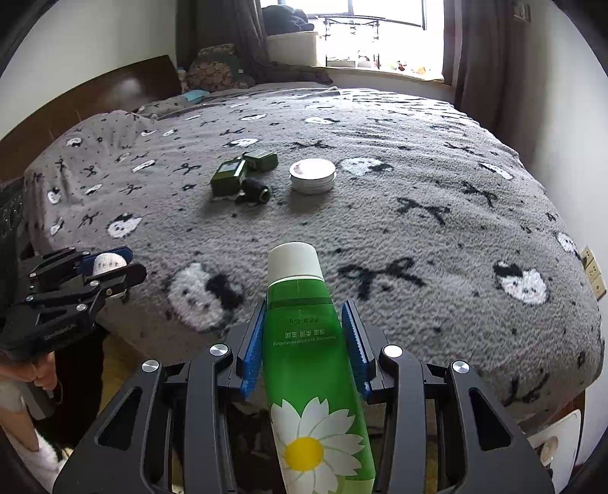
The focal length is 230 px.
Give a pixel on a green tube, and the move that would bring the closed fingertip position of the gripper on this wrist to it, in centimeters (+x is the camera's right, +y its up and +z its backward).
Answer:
[307,342], offset (0.1, -0.2, 3.7)

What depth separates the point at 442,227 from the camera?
10.36 inches

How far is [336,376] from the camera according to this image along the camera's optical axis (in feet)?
0.27

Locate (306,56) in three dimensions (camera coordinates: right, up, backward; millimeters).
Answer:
(19, 1414, -1287)

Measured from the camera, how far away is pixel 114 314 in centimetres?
23.8

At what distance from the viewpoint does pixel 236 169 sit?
34.9 cm

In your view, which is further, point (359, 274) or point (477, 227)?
point (477, 227)

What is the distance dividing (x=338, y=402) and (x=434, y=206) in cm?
30.0

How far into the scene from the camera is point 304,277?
0.369 feet

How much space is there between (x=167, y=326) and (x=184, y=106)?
1.39 m

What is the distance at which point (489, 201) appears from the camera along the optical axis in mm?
308

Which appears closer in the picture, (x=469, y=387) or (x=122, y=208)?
(x=469, y=387)

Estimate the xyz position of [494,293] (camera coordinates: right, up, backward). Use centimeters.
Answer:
(20.5, -4.7, -18.5)

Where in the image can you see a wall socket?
(592,272)

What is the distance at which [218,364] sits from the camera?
0.07 metres

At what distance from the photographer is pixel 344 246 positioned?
250mm

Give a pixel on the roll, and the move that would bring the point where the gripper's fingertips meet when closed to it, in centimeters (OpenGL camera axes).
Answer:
[108,263], offset (-15.6, 2.5, -0.9)

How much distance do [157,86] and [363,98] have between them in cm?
143.8

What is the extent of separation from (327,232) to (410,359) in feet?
0.68
